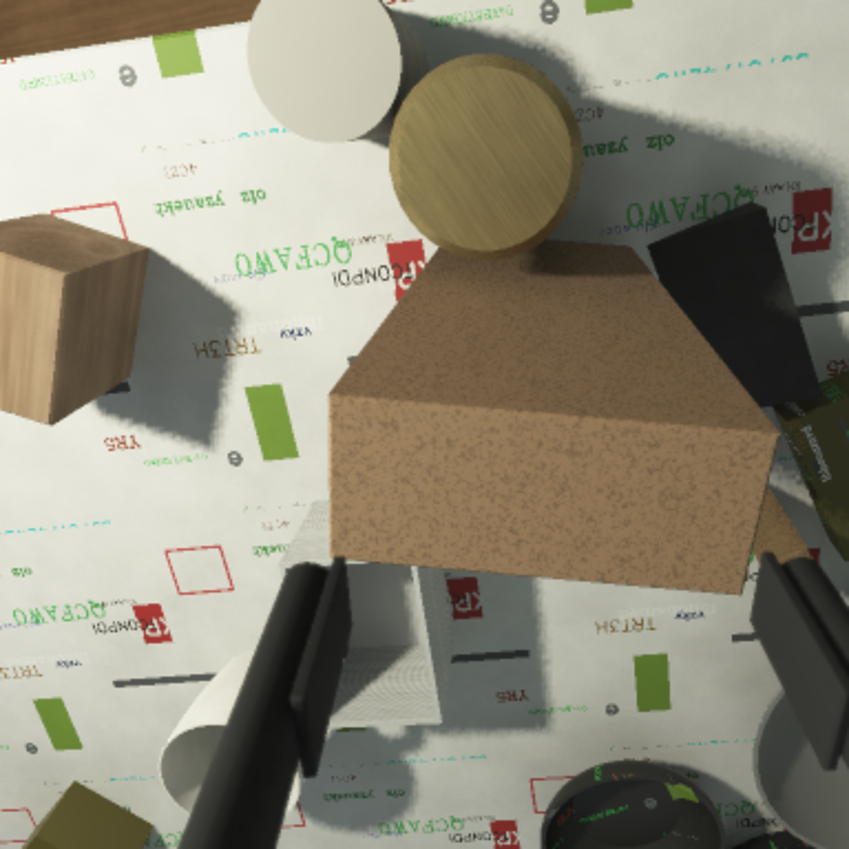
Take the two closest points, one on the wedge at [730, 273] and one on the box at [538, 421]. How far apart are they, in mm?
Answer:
8 millimetres
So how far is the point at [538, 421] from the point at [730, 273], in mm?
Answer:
249 millimetres
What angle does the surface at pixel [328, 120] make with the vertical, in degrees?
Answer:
90°
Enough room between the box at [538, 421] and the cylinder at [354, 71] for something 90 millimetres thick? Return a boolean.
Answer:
False
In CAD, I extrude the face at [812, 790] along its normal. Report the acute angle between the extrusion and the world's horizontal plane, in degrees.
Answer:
51°
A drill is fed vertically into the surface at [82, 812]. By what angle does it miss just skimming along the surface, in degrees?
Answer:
0°
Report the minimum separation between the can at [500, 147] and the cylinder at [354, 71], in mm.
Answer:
9 millimetres
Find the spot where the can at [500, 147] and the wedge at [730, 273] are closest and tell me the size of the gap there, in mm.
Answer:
54 millimetres
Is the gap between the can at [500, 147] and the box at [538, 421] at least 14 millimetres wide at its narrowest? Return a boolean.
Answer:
False
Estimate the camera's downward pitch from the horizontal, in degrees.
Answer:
67°
